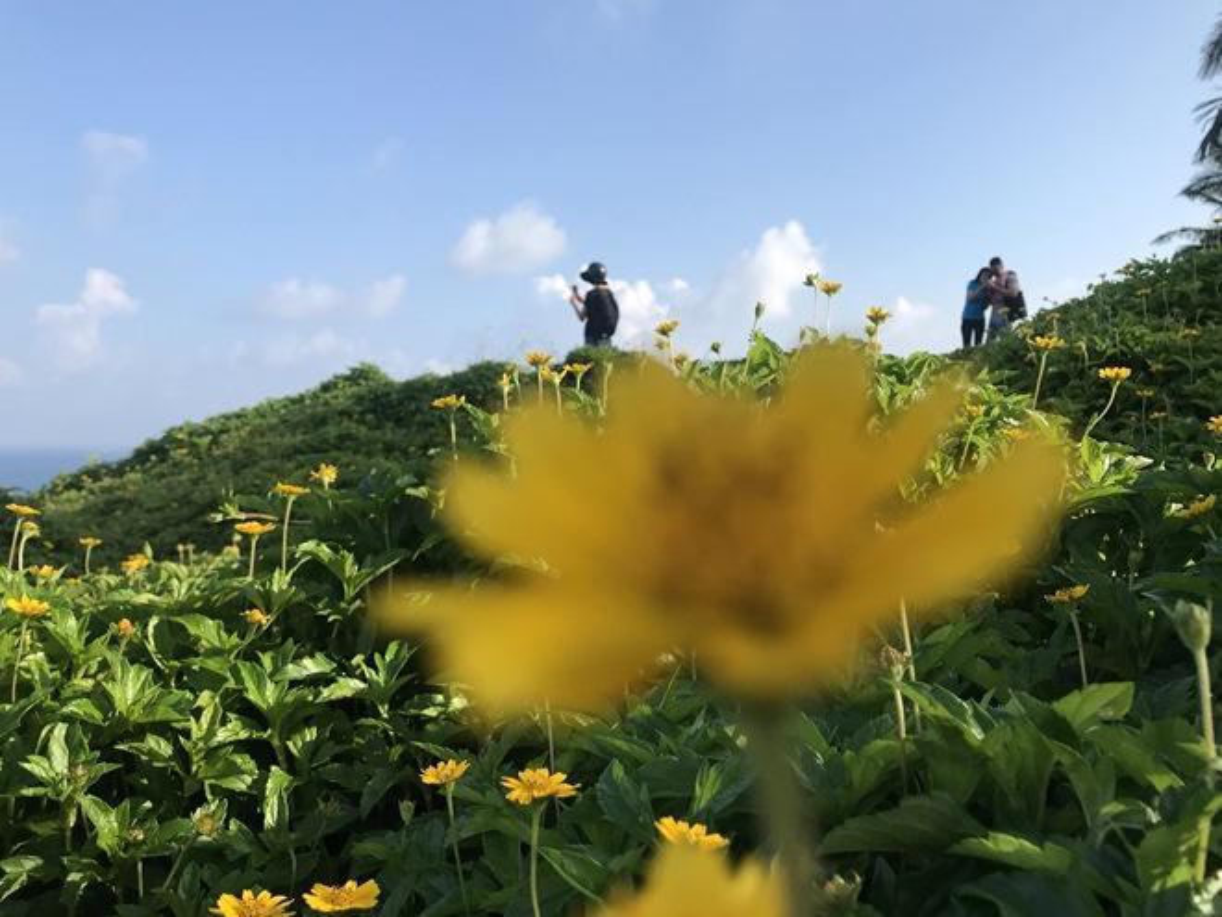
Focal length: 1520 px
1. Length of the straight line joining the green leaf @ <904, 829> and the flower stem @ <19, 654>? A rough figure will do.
0.58 m
